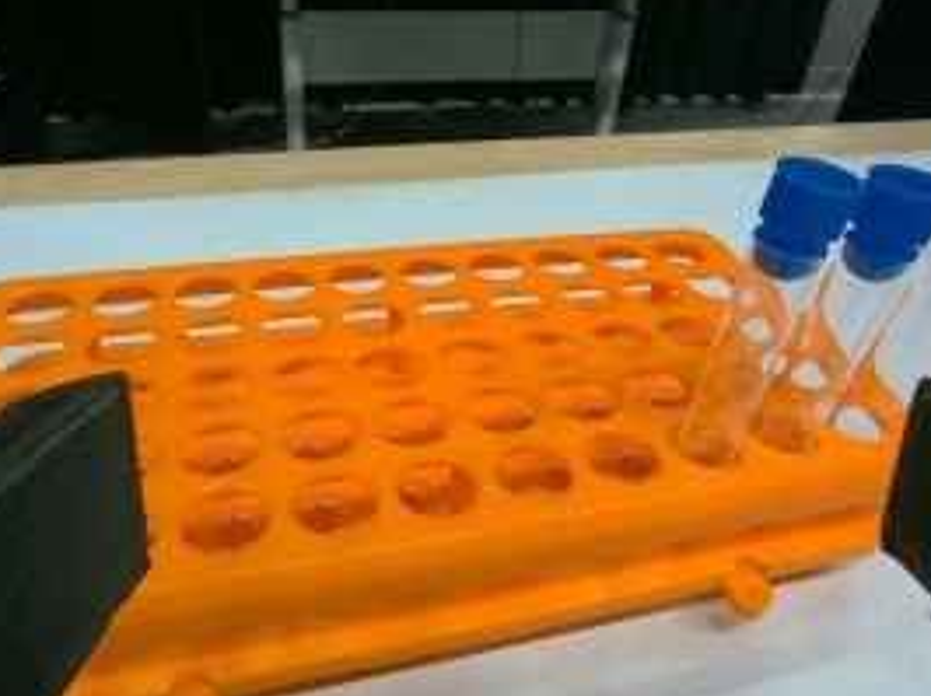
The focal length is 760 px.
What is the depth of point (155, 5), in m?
1.465
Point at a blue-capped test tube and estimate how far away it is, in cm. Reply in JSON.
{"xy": [813, 190], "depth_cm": 13.7}
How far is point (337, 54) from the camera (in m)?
1.635
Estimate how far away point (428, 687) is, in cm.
18.2
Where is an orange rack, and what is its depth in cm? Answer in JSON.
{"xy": [428, 498], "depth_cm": 17.5}
